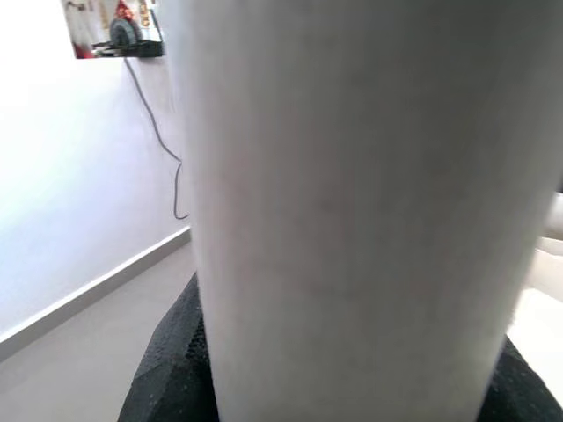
What depth would a depth sensor at the camera report for point column 165, row 334?
Answer:
The camera is 6.7cm from point column 165, row 334.
What depth would a depth sensor at the camera report for point column 195, row 379?
Answer:
The camera is 6.4cm from point column 195, row 379.
What depth would a depth sensor at the camera report for point column 210, row 366?
Answer:
The camera is 6.6cm from point column 210, row 366.
What depth would a depth sensor at the camera report for the leg located at column 351, row 201?
Answer:
The camera is 4.6cm from the leg located at column 351, row 201.
What depth would a depth sensor at the camera report for point column 208, row 105?
Answer:
The camera is 4.6cm from point column 208, row 105.
What depth would a depth sensor at the camera report for point column 526, row 163?
Answer:
The camera is 4.5cm from point column 526, row 163.
Depth estimate for point column 425, row 199, please.
Answer:
I'd estimate 4.5cm.
Tell me how far it is between point column 165, row 334 and the leg located at column 351, row 201.
Answer:
It's about 4.5cm.
